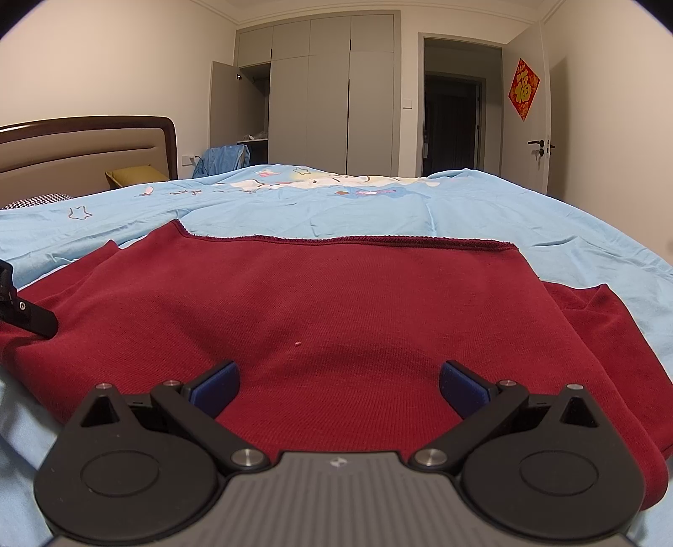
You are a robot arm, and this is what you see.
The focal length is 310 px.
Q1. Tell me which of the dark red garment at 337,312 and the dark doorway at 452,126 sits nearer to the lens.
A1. Pretty sure it's the dark red garment.

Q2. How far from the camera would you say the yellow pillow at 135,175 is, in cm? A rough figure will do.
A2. I'd say 153 cm.

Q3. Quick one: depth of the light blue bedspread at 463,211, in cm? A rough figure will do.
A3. It's roughly 55 cm from the lens.

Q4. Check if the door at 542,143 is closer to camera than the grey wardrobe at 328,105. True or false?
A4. True

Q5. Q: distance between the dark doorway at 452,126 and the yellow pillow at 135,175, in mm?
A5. Around 3824 mm.

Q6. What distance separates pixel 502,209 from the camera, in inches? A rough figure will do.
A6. Roughly 23 in.

